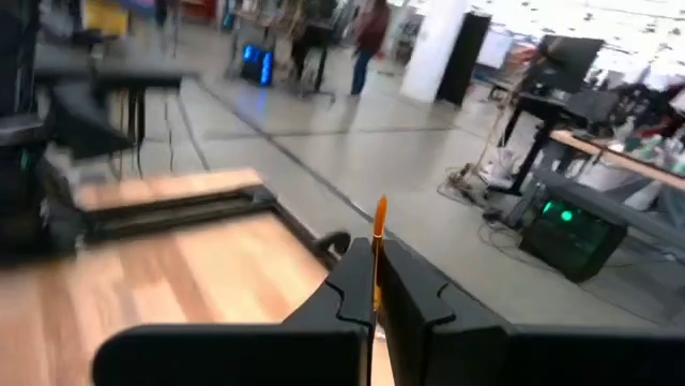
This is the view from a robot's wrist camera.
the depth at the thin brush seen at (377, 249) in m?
Roughly 0.10m.

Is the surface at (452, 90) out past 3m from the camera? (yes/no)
Yes.

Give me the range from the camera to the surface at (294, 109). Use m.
Roughly 4.21m.

